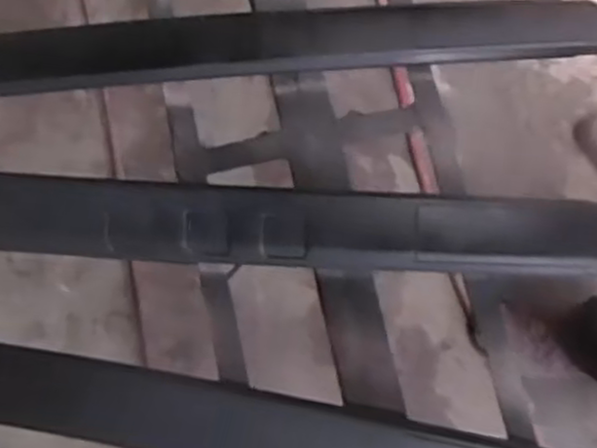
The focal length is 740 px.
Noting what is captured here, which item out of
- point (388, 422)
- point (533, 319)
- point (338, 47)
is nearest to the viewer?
point (388, 422)

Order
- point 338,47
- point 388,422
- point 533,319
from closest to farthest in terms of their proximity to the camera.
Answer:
1. point 388,422
2. point 338,47
3. point 533,319

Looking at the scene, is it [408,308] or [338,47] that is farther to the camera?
[408,308]

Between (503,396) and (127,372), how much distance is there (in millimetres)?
332

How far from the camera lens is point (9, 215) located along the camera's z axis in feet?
2.144

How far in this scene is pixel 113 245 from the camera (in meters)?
0.662

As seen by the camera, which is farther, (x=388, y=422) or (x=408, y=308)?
(x=408, y=308)

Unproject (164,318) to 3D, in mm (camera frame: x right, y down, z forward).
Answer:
(-212, 149, 1167)

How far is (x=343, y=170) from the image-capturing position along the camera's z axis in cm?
71.7

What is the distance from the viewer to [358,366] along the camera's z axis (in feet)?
2.179

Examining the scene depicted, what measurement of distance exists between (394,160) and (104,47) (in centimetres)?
29.5

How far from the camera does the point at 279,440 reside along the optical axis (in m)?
0.628

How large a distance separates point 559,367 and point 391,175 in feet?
1.888

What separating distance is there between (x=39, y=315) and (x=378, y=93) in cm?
68.8

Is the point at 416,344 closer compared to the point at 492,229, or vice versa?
the point at 492,229

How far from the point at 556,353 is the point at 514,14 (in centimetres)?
59.2

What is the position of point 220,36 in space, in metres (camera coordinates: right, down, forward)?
(-0.074, -0.179, 0.708)

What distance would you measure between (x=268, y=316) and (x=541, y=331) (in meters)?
0.410

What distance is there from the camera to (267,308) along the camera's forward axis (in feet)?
3.669

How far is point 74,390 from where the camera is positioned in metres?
0.643

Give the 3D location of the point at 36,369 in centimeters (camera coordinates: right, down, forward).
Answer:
(-23.2, 12.9, 65.5)

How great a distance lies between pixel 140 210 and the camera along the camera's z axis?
669 millimetres

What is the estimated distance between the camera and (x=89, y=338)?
3.710 ft
